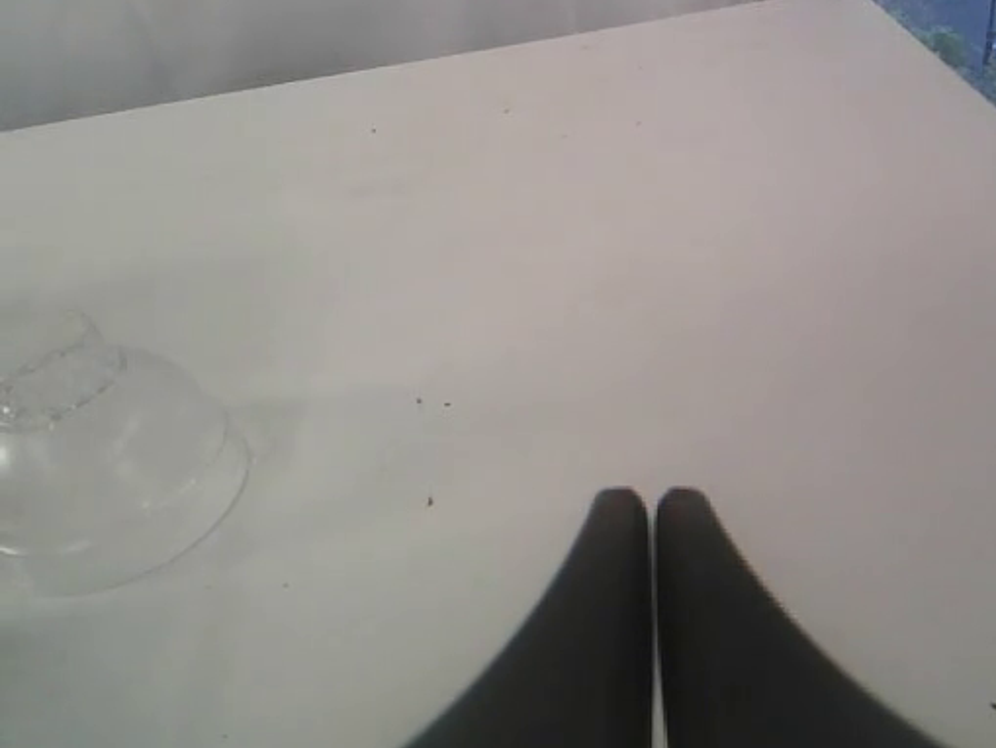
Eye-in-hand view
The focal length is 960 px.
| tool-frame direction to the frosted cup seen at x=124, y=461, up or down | down |
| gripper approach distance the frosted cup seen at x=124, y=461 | 20.7 centimeters |
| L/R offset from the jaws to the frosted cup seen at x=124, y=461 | 17.6 centimeters to the left |
